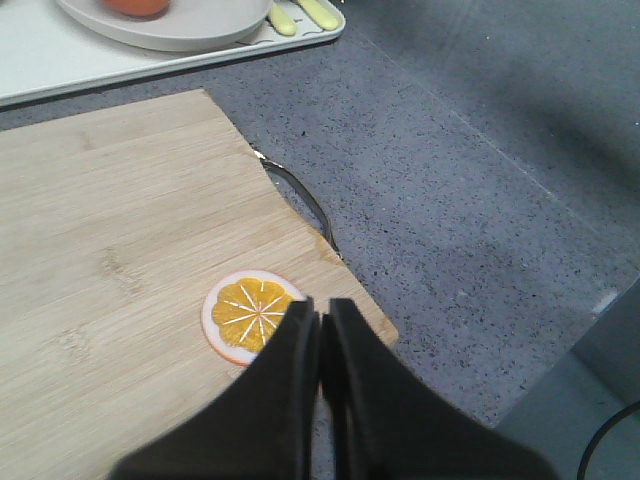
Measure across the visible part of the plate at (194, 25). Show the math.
Physical span ≈ 13.9 cm
Opposite edges: (86, 26), (258, 26)
Span in the image = 258 - 86 = 172 px
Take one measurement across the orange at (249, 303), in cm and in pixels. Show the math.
Physical span ≈ 5.4 cm
Opposite edges: (213, 347), (274, 274)
Span in the image = √((274 - 213)² + (347 - 274)²) = 95 px
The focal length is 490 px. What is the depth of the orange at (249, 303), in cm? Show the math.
Distance from the camera = focal length × physical span / span in the image = 490 × 5.4 / 95 = 27.9 cm
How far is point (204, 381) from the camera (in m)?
0.24
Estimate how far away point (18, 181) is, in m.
0.29
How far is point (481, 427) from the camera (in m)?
0.07
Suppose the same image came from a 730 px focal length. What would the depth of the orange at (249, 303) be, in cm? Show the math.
Distance from the camera = focal length × physical span / span in the image = 730 × 5.4 / 95 = 41.5 cm
